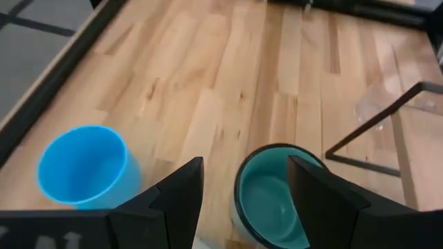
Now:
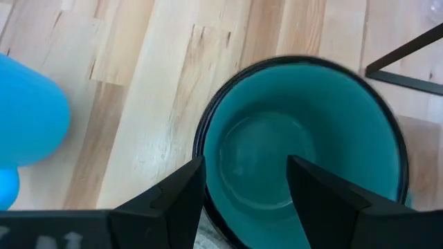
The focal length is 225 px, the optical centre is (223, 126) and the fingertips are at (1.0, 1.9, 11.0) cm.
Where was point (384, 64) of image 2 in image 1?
[335, 149]
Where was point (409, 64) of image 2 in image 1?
[352, 151]
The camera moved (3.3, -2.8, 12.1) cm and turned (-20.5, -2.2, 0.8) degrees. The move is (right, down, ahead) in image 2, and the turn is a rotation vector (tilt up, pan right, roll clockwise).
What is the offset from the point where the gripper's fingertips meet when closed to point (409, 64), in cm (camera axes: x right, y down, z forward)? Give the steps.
Match in image 1: (352, 151)
Lens distortion: small
Corrected for the turn = (352, 151) rotated by (20.5, 2.2, -0.8) degrees = (367, 67)
Disparity in x = 367 − 409 = -42 px
Pixels from centre = 367 − 223 = 144 px
Depth = (focal length × move right − pixels from centre × move ahead) ÷ disparity = (225 × 3.3 − 144 × 12.1) ÷ (-42) = (742.5 − 1742.4) ÷ (-42) = -999.9 ÷ (-42) = 23.8 cm
Right of the camera ≈ 19.9 cm
Down from the camera ≈ -6.7 cm
From the fingertips = (right, down, depth) − fingertips = (19.9, -6.7, 23.8) − (1.0, 1.9, 11.0) = (18.9, -8.6, 12.8) cm
Between the fingers? no
